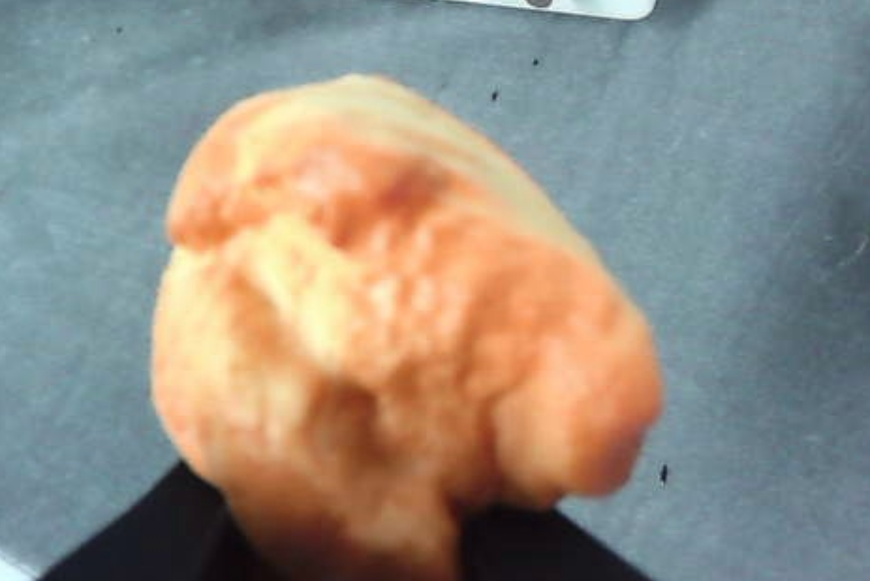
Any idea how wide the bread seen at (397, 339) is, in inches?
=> 1.8 inches.
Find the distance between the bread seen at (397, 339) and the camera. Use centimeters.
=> 7.6 centimeters.
